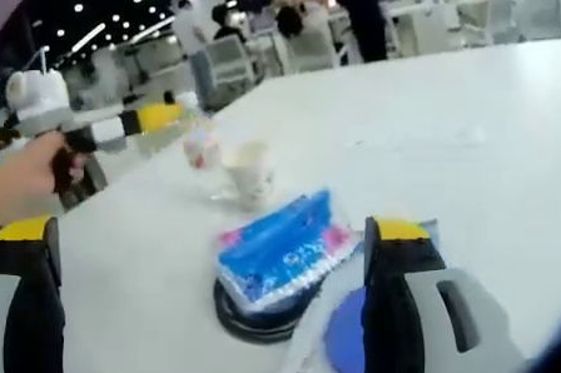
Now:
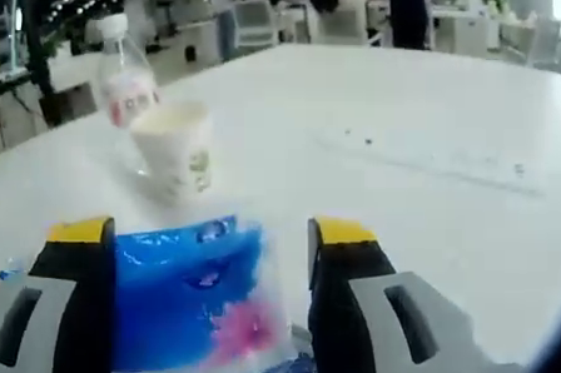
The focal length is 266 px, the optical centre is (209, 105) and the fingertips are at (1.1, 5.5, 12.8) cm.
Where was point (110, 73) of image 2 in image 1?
[189, 132]
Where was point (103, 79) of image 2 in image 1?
[184, 137]
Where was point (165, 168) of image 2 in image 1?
[249, 185]
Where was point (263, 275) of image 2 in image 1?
[337, 210]
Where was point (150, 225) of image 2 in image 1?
[249, 220]
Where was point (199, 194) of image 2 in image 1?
[272, 196]
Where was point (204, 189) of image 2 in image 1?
[273, 193]
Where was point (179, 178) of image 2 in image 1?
[260, 189]
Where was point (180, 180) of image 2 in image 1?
[261, 190]
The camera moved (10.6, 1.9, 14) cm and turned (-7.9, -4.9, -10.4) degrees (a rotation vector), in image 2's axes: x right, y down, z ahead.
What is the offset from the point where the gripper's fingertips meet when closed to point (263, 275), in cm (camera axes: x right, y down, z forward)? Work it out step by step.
In image 1: (337, 210)
Lens distortion: too large to triangulate
Depth by eye ≈ 14.2 cm
Right of the camera ≈ 3.4 cm
Down from the camera ≈ 10.9 cm
Offset = (right, down, depth) − fingertips = (3.4, 10.9, 14.2) − (1.1, 5.5, 12.8) = (2.3, 5.4, 1.4) cm
Would closing now pinch that exact spot? no
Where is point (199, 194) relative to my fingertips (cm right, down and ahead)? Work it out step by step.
In image 1: (272, 196)
Lens distortion: small
Corrected for the turn = (272, 196) rotated by (7.9, 4.9, 10.4) degrees = (279, 170)
Shift in x = 279 − 199 = 80 px
Pixels from centre = 279 − 209 = 70 px
Depth = (focal length × move right − pixels from centre × move ahead) ÷ shift = (266 × 10.6 − 70 × 14) ÷ 80 = (2819.6 − 980) ÷ 80 = 1839.6 ÷ 80 = 23.0 cm
Right of the camera ≈ -0.9 cm
Down from the camera ≈ 8.1 cm
Offset = (right, down, depth) − fingertips = (-0.9, 8.1, 23.0) − (1.1, 5.5, 12.8) = (-2.0, 2.6, 10.2) cm
Would closing now pinch that exact spot? no
